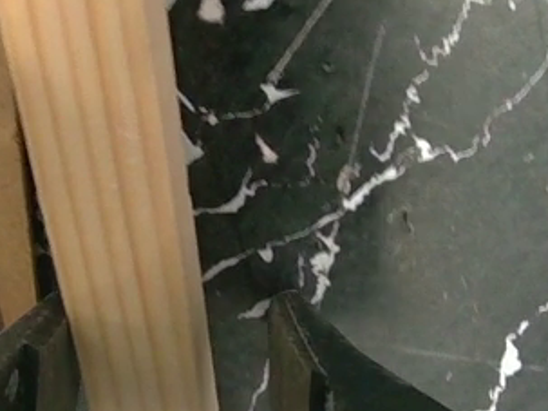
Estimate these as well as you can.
measured depth of the spot at pixel (532, 297) (millimeters): 152
the spot at pixel (143, 133) depth (from camera) (millimeters): 114
line length the spot at pixel (143, 133) to the spot at pixel (20, 15) (millimeters): 24
